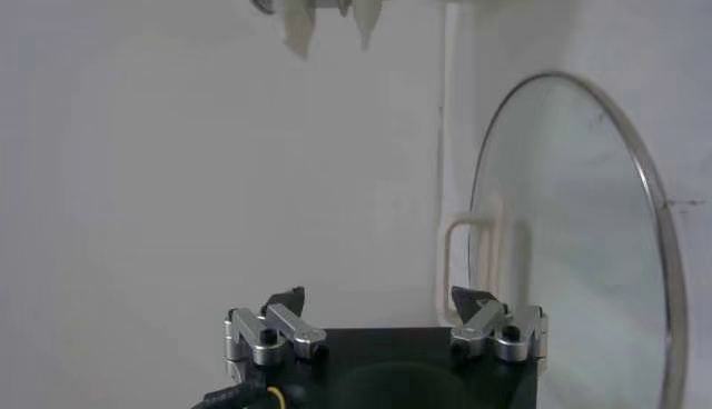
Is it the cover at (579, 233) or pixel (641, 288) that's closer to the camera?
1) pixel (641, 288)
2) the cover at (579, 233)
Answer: 1)
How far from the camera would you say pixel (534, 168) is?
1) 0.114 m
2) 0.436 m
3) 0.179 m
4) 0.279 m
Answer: 4)
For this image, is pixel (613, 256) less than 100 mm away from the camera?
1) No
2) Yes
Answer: 1)
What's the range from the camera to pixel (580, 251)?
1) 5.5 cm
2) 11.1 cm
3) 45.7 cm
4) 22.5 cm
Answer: 4)
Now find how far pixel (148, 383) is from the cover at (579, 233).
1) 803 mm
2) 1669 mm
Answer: 1)
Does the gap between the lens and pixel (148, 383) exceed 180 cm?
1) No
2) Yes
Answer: 1)
